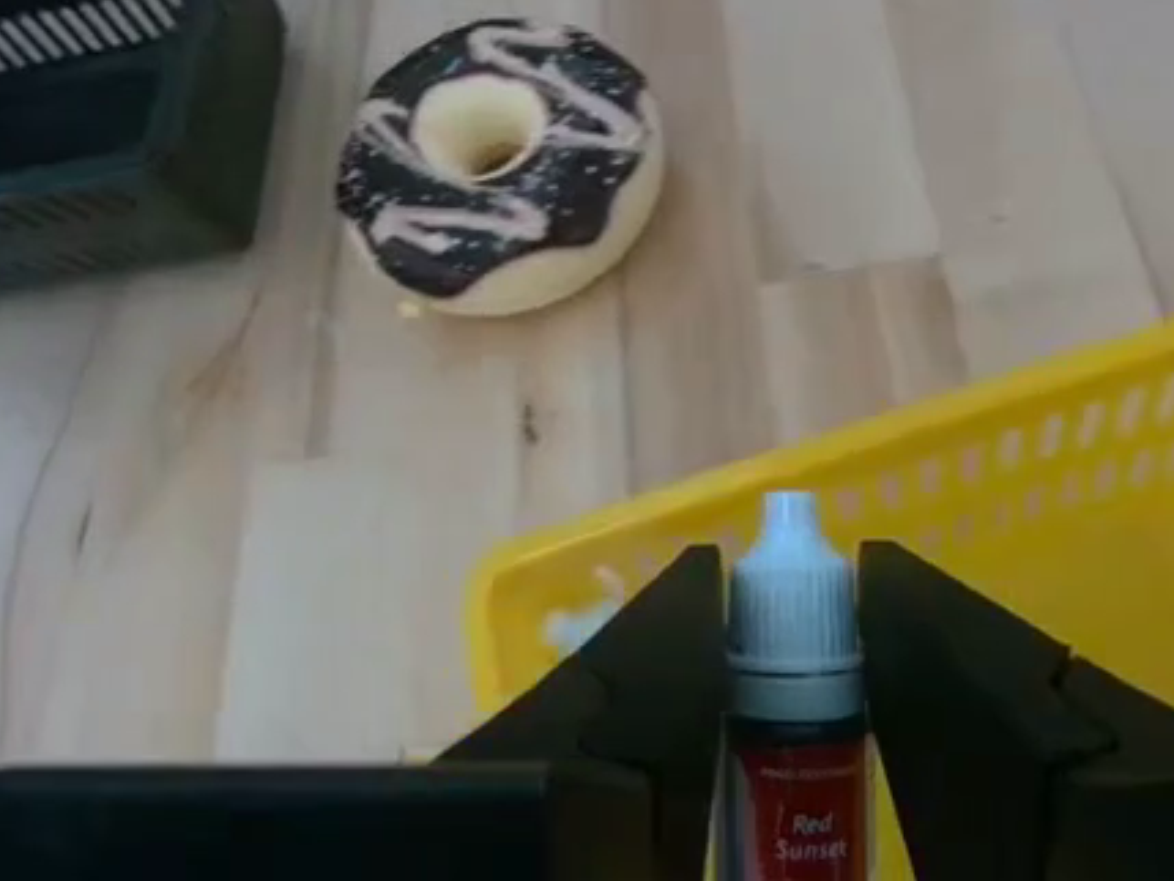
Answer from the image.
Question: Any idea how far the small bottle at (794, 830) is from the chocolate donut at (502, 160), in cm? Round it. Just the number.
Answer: 18

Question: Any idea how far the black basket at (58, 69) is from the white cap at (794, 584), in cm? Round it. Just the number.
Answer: 32

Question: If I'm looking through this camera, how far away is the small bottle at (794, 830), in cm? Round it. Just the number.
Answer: 9

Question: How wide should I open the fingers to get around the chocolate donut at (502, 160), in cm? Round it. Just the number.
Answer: 8

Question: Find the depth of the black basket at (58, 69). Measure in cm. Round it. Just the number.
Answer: 28

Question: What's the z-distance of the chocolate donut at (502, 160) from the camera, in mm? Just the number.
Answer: 220

